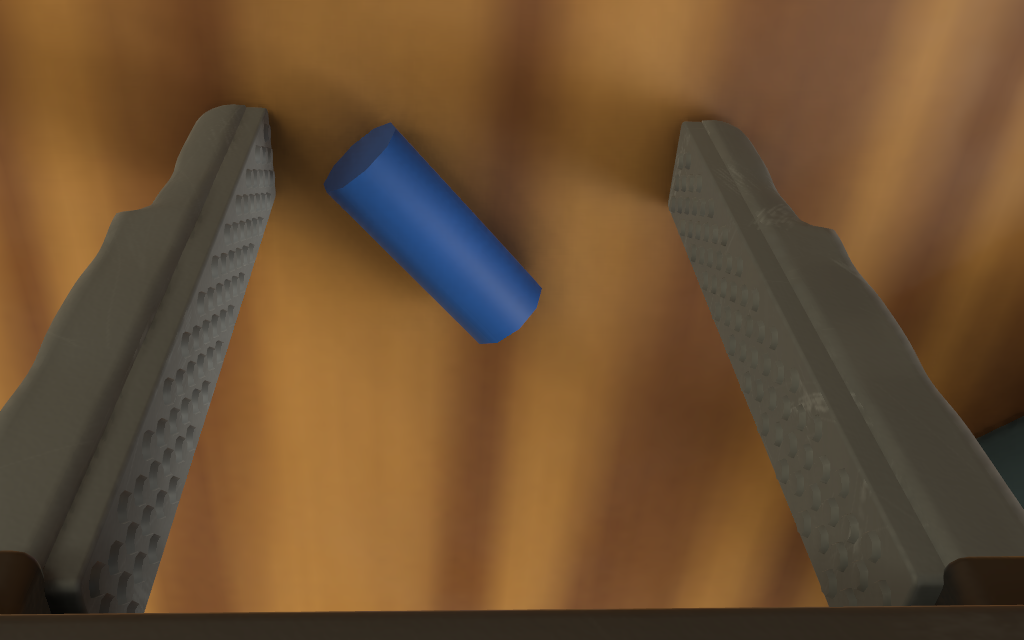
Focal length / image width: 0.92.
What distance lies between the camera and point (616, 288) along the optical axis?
0.183m

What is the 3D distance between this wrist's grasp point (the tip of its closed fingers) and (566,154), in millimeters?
16

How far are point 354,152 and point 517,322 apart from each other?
0.041 metres

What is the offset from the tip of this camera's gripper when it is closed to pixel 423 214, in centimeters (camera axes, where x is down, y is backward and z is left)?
(1.1, 1.1, 0.8)

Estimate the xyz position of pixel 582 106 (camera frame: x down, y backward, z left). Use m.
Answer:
(-0.036, -0.161, -0.012)

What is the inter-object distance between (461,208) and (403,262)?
1.4 cm

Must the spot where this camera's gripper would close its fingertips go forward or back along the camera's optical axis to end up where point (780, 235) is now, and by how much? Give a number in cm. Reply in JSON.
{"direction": "back", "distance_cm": 3.6}

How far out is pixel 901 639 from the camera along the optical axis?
0.064 metres

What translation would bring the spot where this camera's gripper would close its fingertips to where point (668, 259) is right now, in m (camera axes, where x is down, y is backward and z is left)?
(0.017, -0.015, -0.036)

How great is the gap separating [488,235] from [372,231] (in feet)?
0.067

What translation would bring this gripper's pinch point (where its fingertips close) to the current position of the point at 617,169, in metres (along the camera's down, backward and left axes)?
(0.002, -0.003, -0.025)

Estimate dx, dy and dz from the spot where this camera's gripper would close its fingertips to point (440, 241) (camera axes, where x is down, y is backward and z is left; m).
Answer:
(0.015, 0.008, 0.006)

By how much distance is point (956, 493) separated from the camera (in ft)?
0.295

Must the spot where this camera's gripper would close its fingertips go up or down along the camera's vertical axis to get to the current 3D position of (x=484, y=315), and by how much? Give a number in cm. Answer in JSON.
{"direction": "down", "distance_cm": 2.8}

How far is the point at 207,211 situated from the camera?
0.419 feet

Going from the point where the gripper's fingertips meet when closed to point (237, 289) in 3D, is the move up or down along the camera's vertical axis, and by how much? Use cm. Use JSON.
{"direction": "down", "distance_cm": 2.4}

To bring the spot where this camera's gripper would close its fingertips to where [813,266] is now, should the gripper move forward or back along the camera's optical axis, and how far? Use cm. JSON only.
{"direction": "back", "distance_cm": 4.2}

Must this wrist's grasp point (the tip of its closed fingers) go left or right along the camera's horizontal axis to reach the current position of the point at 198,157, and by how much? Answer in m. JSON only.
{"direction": "left", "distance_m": 0.040}

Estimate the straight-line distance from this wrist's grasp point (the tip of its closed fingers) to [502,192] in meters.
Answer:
0.008

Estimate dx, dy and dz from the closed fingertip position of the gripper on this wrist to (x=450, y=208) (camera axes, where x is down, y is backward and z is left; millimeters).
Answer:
(10, 8, 4)
